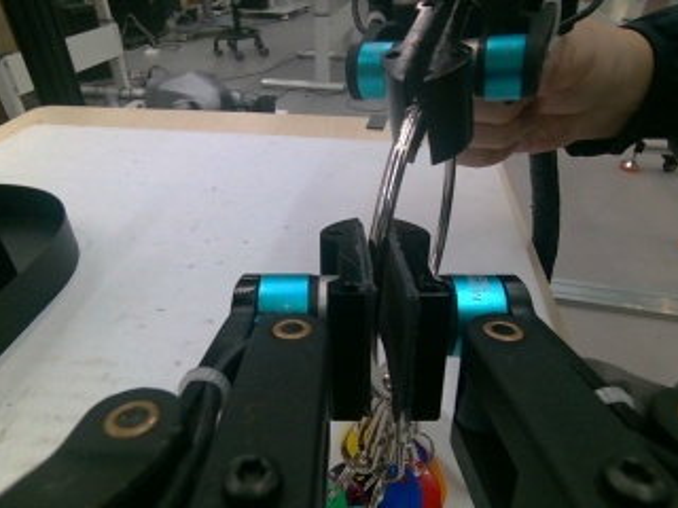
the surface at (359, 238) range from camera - 102 millimeters
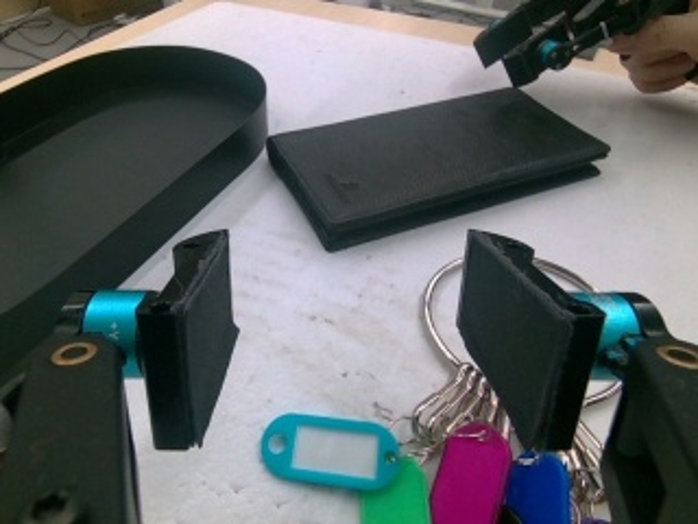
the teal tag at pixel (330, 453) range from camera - 162 millimeters
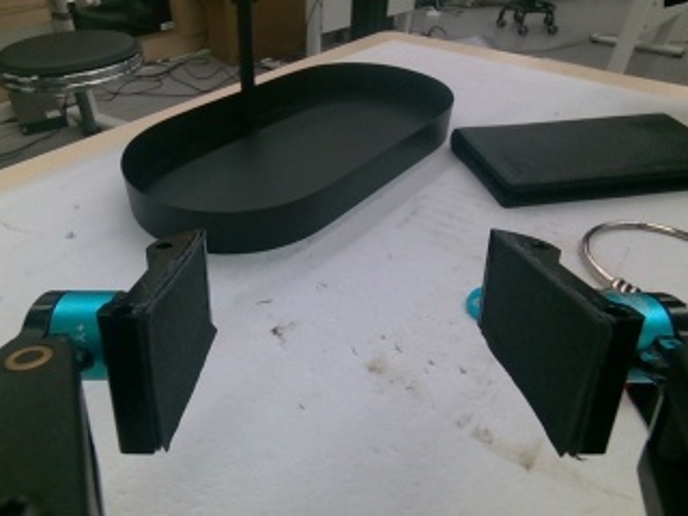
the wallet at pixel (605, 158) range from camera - 347 millimeters
